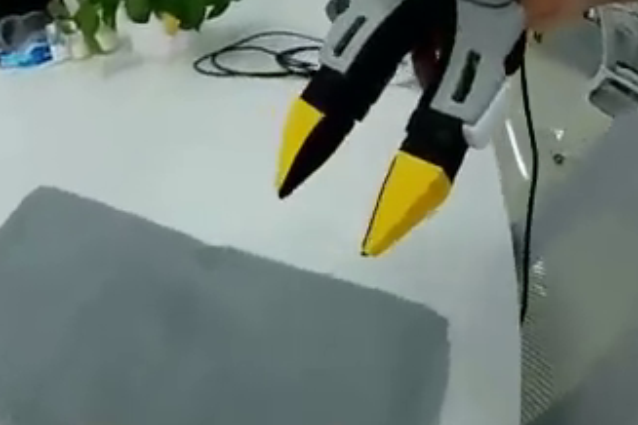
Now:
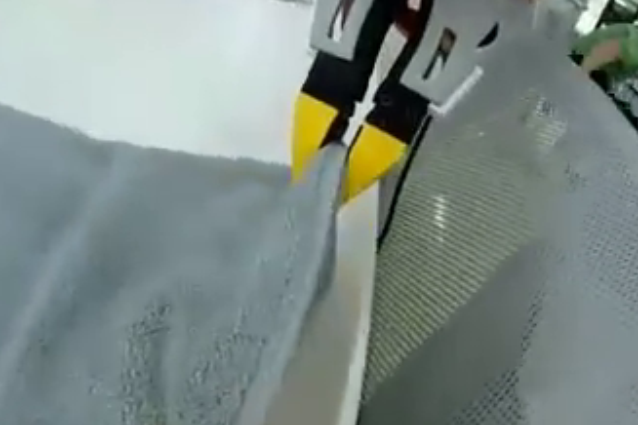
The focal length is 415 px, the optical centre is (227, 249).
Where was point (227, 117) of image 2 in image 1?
hidden
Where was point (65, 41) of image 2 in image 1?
[211, 150]
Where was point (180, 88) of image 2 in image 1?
[335, 199]
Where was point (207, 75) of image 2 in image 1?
[355, 182]
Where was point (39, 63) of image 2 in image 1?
[193, 174]
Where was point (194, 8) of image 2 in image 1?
hidden
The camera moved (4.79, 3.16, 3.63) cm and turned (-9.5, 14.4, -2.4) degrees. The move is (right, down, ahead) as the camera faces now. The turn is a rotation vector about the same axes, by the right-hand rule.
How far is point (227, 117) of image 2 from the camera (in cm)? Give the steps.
Match in image 1: hidden, so can't triangulate
Depth ≈ 31.5 cm
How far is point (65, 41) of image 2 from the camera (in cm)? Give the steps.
Match in image 1: (211, 150)
Lens distortion: too large to triangulate
Depth ≈ 36.1 cm
